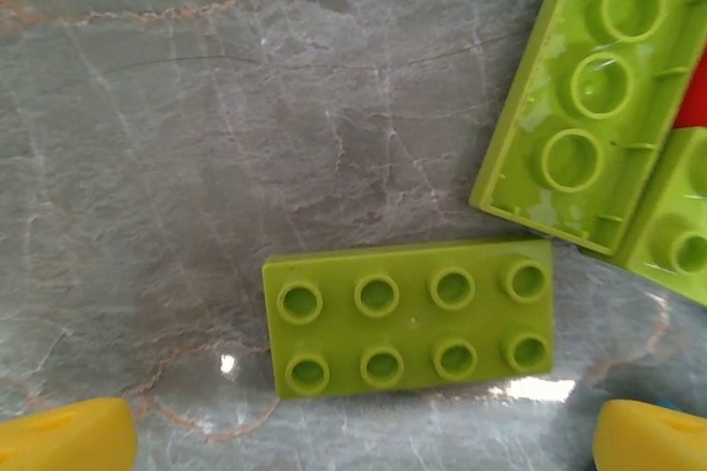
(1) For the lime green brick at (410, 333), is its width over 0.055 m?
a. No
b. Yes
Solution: a. No
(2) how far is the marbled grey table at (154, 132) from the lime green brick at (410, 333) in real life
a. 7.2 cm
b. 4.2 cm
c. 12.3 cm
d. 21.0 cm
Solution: a. 7.2 cm
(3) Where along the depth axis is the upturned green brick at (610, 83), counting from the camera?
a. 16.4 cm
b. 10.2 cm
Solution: b. 10.2 cm
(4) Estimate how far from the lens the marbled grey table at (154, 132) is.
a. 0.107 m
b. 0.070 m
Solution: a. 0.107 m
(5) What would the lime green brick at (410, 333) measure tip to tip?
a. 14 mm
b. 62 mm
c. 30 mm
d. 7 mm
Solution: b. 62 mm
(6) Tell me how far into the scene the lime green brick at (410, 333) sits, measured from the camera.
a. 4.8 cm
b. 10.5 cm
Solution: b. 10.5 cm
